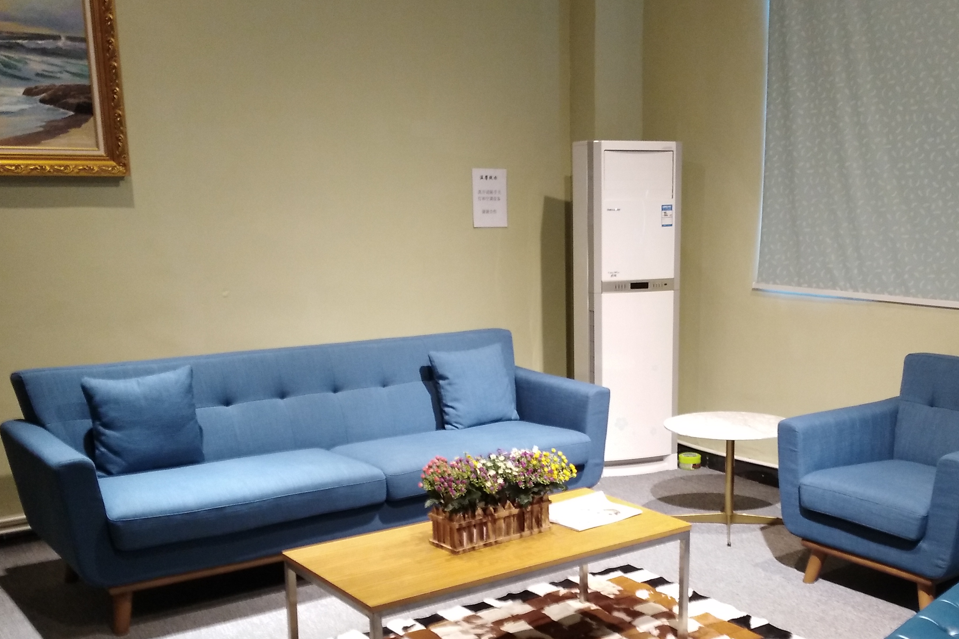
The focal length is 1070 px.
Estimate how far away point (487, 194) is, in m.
5.83
